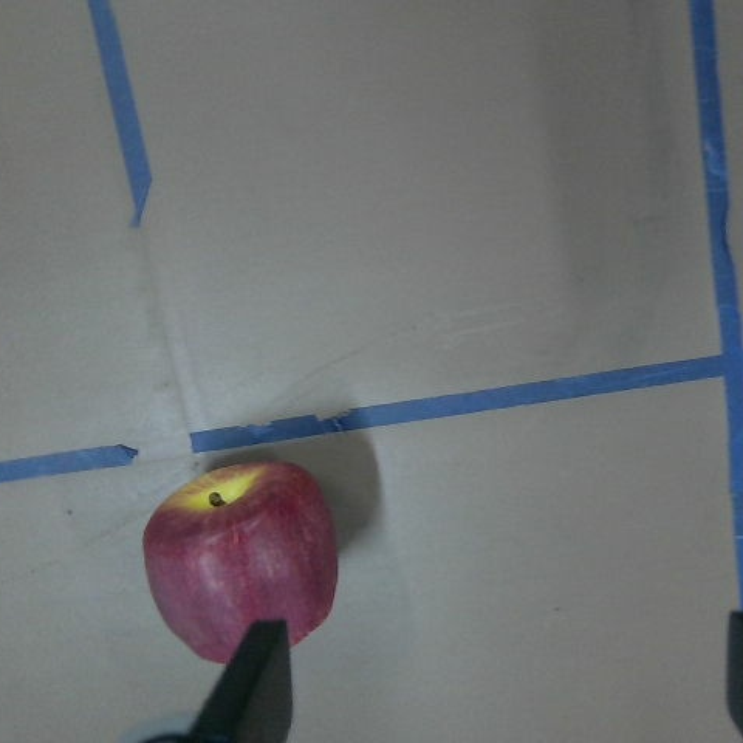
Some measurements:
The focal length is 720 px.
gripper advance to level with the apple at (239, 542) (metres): 0.107
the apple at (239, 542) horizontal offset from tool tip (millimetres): 92 left
